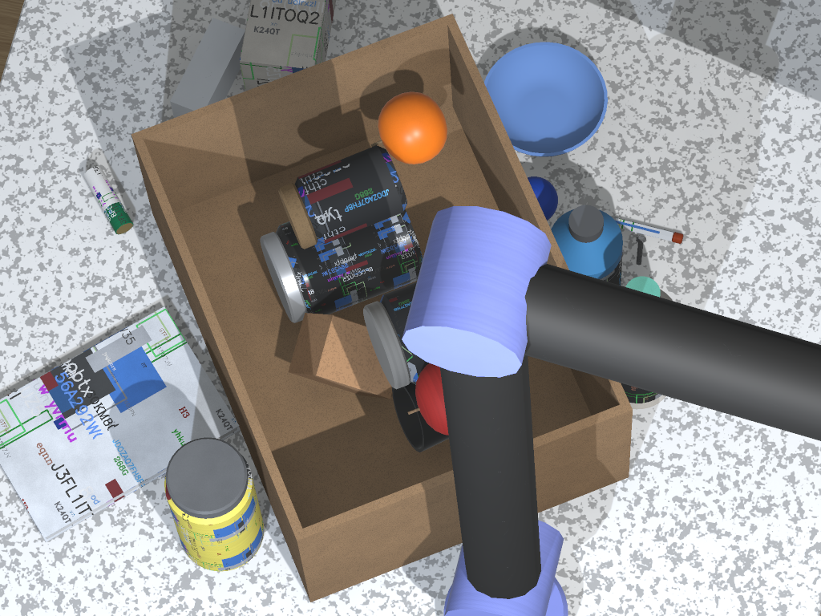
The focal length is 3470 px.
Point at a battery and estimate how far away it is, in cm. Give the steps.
Location: (108, 200)
Endpoints: (90, 168), (126, 231)
Size in pixels = sqrt((126 - 90)^2 + (231 - 168)^2) = 73 px
Actual size ≈ 6.9 cm
Distance = focal length * actual size / size in pixels = 3470 * 6.9 / 73 = 328.0 cm
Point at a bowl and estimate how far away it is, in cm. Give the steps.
Location: (548, 98)
Endpoints: (527, 44), (574, 148)
Size in pixels = sqrt((574 - 527)^2 + (148 - 44)^2) = 114 px
Actual size ≈ 10.8 cm
Distance = focal length * actual size / size in pixels = 3470 * 10.8 / 114 = 328.7 cm
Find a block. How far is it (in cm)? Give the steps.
Location: (210, 69)
Endpoints: (192, 111), (234, 25)
Size in pixels = sqrt((234 - 192)^2 + (111 - 25)^2) = 96 px
Actual size ≈ 9.2 cm
Distance = focal length * actual size / size in pixels = 3470 * 9.2 / 96 = 332.5 cm
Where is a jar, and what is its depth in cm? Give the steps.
Location: (214, 504)
Endpoints: (172, 514), (256, 493)
Size in pixels = sqrt((256 - 172)^2 + (514 - 493)^2) = 87 px
Actual size ≈ 7.3 cm
Distance = focal length * actual size / size in pixels = 3470 * 7.3 / 87 = 291.2 cm
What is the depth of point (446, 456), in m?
3.06
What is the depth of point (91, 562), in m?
3.04
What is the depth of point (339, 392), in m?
3.08
